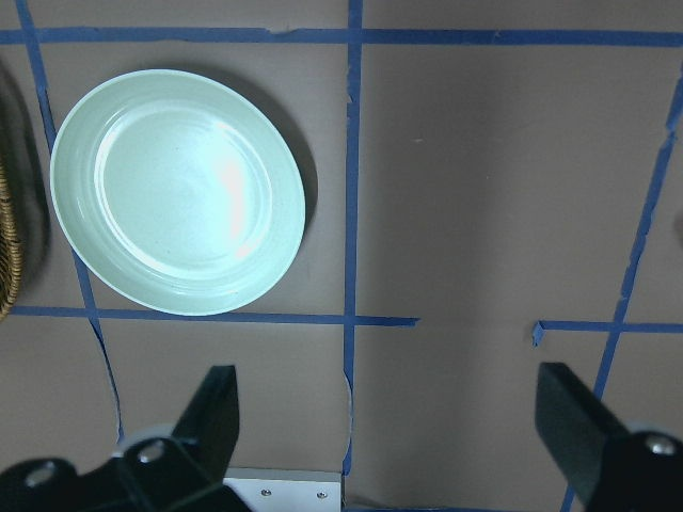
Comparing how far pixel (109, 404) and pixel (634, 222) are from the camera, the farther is pixel (109, 404).
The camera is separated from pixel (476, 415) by 49.0 centimeters.
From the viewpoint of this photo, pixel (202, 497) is 7.9 centimeters away.
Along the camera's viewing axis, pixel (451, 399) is 48.3 centimeters out.
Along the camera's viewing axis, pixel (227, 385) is 13.1 centimeters out.
